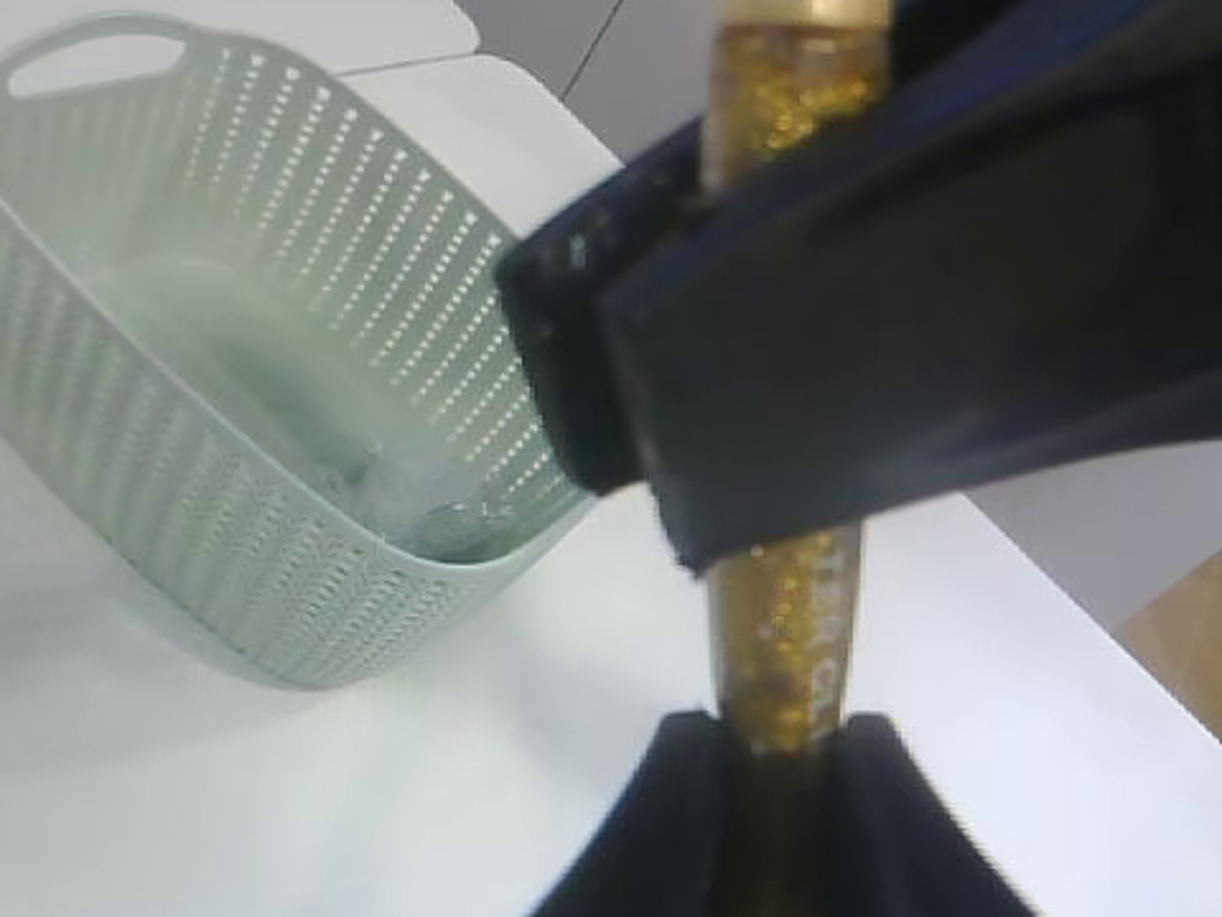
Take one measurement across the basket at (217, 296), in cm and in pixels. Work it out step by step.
Real span ≈ 17.1 cm
Edges: (65, 501), (418, 148)
Span in pixels = √((418 − 65)² + (501 − 148)²) = 499 px
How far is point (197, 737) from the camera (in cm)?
37.1
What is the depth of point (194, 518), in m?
0.36
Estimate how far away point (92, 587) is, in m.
0.38
